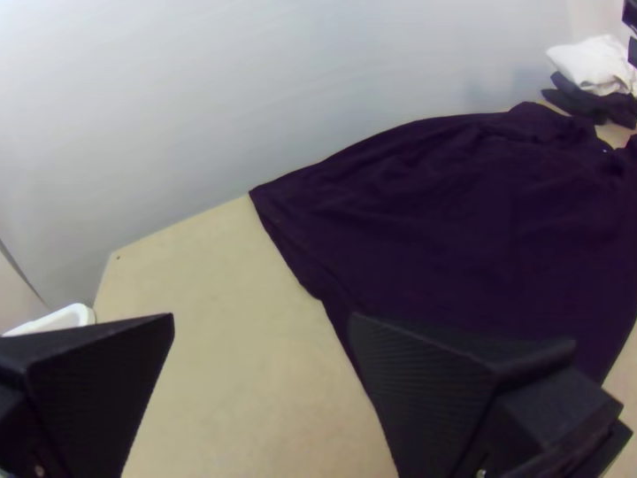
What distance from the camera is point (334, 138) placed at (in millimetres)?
581

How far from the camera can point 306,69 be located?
1.620 feet

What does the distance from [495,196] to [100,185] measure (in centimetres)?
63.8

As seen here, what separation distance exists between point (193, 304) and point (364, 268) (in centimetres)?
17.5

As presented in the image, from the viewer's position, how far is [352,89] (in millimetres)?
539

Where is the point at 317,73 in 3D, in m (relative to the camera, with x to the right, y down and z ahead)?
(0.009, -0.302, 0.503)

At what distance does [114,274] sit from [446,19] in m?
0.811

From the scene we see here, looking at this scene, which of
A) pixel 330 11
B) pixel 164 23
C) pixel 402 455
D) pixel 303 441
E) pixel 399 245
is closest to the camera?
pixel 402 455

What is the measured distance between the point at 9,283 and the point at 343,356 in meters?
0.865

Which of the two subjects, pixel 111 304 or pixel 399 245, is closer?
pixel 399 245

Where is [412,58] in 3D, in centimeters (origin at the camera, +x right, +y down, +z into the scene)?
(21.3, -36.8, 53.7)

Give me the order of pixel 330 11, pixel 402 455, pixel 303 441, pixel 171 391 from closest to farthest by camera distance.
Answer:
pixel 402 455 → pixel 303 441 → pixel 171 391 → pixel 330 11

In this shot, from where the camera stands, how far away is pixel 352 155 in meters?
0.429

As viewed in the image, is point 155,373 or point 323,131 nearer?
point 155,373

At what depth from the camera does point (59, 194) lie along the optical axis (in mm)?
444

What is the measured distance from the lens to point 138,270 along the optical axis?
36.1cm

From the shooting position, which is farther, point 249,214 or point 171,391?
point 249,214

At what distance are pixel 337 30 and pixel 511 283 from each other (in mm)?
499

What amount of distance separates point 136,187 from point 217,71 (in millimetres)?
267

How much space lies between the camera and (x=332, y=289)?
26.4 centimetres

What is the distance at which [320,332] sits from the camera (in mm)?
238

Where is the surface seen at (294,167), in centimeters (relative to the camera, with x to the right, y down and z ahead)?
(-4.5, -14.0, 58.8)

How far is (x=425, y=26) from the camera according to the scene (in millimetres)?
503
